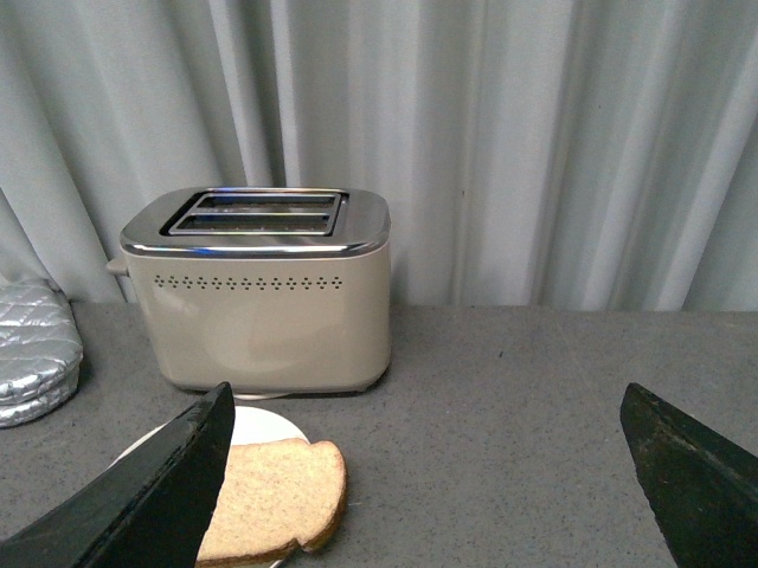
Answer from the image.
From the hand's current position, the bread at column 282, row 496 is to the left.
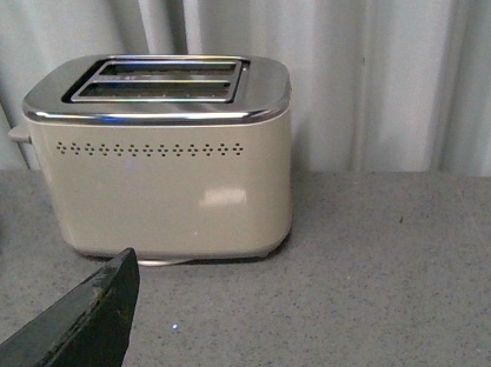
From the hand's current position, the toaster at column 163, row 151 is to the left.
